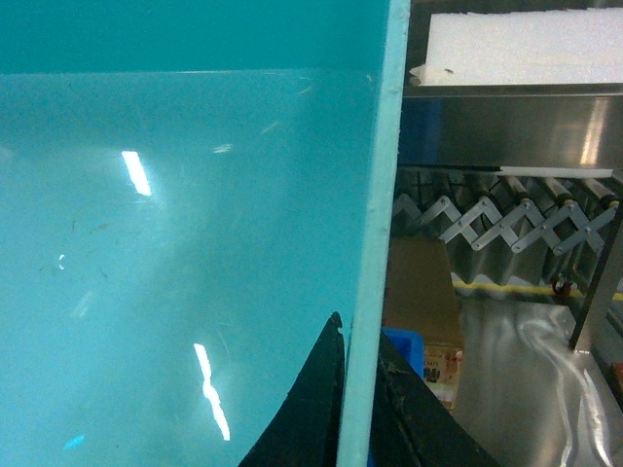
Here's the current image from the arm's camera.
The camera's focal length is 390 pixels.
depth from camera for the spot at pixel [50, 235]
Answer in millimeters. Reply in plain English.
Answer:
Along the camera's viewing axis, the spot at pixel [50, 235] is 181 millimeters out.
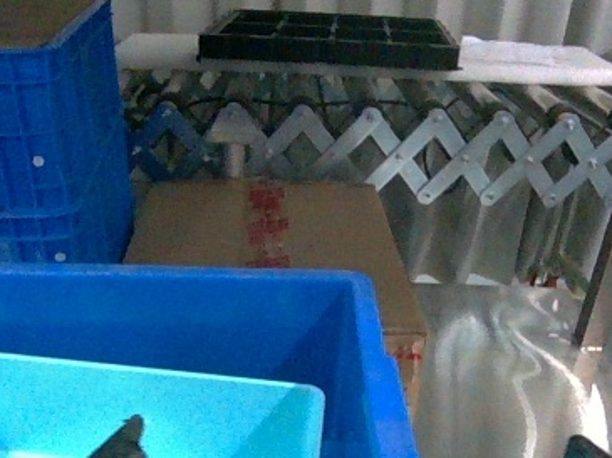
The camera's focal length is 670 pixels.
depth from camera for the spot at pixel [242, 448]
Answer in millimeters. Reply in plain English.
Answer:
Along the camera's viewing axis, the spot at pixel [242, 448] is 530 millimeters out.
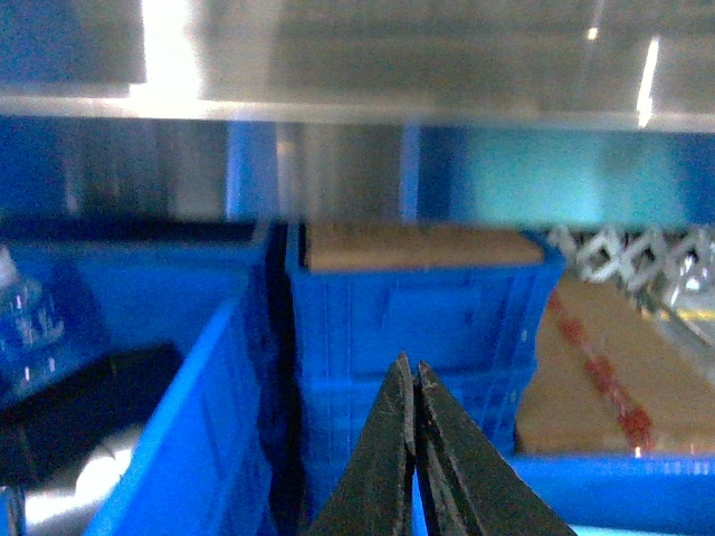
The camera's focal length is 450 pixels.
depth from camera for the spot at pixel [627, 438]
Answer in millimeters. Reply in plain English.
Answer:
Along the camera's viewing axis, the spot at pixel [627, 438] is 678 millimeters out.
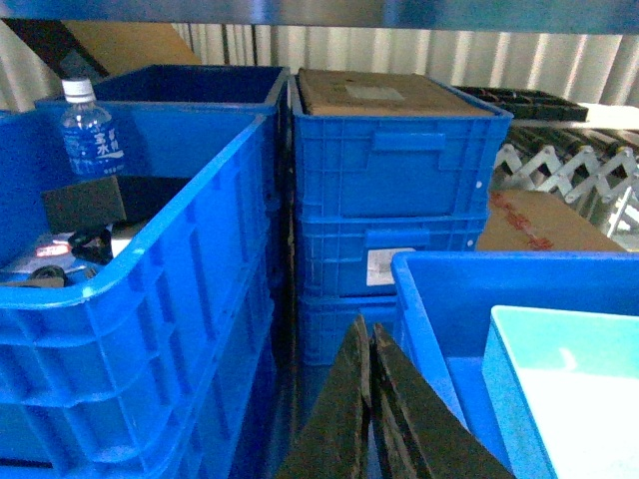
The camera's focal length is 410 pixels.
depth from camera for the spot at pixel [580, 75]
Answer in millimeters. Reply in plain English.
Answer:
Along the camera's viewing axis, the spot at pixel [580, 75] is 1638 millimeters out.
